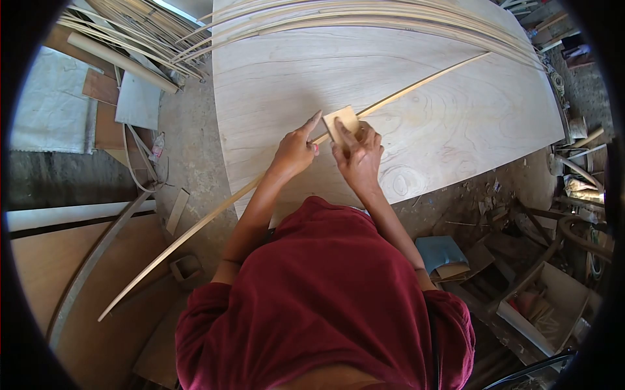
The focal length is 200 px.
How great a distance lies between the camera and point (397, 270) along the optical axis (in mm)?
219

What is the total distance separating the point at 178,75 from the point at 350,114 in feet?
5.551

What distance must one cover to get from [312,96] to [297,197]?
29.1 cm

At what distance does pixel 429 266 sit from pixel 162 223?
1.905m

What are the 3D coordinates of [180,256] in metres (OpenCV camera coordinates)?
(-1.000, 0.490, 1.181)

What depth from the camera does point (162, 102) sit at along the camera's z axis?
121.2 centimetres

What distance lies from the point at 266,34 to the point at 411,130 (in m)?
0.571

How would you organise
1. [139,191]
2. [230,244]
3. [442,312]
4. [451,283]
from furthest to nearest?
[139,191], [451,283], [230,244], [442,312]

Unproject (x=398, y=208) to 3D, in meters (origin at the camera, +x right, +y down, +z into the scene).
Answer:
(0.581, 0.127, 1.309)

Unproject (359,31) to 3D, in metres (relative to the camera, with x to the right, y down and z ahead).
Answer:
(0.156, -0.564, 0.533)

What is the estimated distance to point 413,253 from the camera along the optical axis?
34.6 cm

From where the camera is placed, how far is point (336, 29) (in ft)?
1.731

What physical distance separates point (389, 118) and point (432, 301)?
50.8 cm

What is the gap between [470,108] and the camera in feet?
1.807

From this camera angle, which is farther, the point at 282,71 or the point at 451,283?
the point at 451,283

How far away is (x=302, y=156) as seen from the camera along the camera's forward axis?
0.309 m

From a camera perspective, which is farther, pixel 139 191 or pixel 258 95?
pixel 139 191

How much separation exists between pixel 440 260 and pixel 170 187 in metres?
1.892

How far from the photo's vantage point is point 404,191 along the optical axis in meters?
0.551

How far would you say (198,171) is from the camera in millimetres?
1258

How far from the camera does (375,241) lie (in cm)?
26.2

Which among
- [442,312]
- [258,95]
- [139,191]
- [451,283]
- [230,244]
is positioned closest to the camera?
[442,312]
